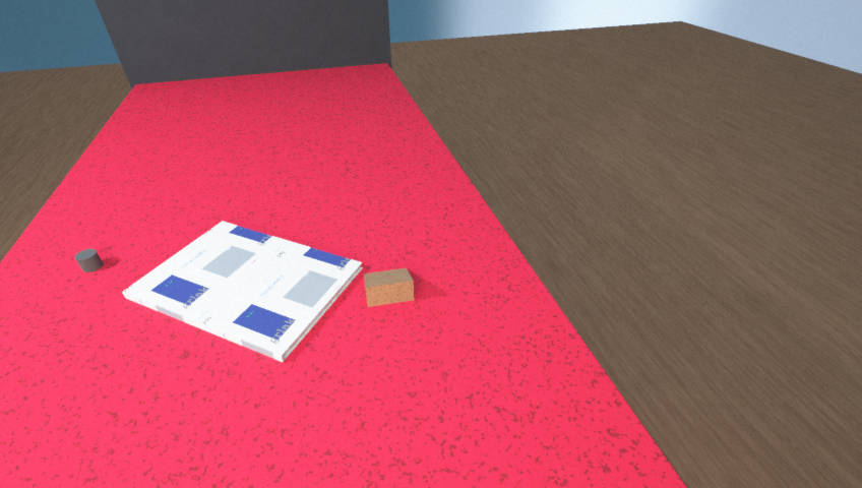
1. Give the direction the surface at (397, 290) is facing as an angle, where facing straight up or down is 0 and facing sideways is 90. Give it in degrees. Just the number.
90
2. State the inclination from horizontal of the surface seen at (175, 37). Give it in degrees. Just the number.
90
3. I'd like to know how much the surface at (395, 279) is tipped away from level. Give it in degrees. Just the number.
26
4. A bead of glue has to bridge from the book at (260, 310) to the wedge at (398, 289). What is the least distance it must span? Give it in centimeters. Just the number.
0.6
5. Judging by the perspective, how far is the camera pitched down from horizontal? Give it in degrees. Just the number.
38
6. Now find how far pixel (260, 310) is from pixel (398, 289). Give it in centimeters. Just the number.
15.0
